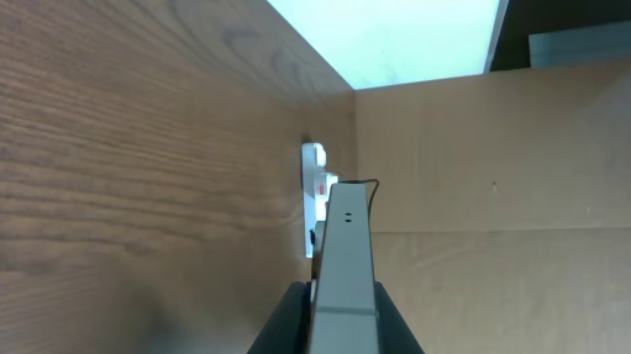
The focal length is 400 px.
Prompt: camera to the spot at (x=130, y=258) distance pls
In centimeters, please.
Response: I'd estimate 34.0 centimeters.

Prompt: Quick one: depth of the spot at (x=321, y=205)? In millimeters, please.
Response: The depth is 724 millimeters.

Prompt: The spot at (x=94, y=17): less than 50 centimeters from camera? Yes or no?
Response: Yes.

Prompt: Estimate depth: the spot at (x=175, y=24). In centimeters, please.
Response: I'd estimate 40.8 centimeters.

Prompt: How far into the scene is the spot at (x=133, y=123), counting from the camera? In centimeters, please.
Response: I'd say 34.9 centimeters.

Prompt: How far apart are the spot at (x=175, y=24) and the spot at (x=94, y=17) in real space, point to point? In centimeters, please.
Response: roughly 10.3 centimeters

